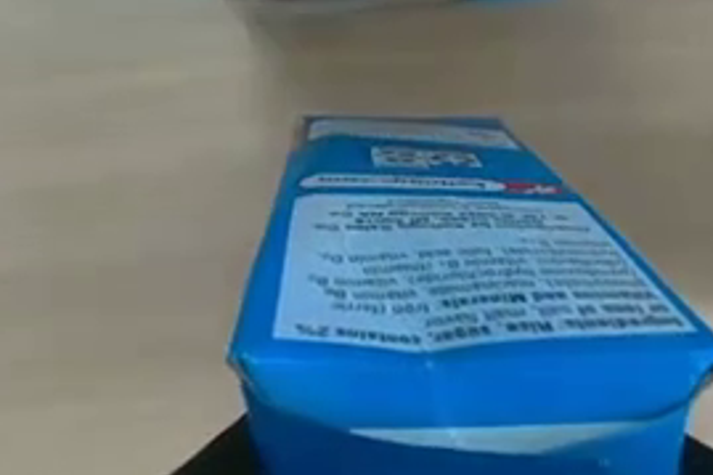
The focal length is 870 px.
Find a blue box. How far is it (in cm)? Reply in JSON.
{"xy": [475, 362], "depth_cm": 6.7}
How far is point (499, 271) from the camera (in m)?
0.083
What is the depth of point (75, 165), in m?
0.205
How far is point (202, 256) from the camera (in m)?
0.206
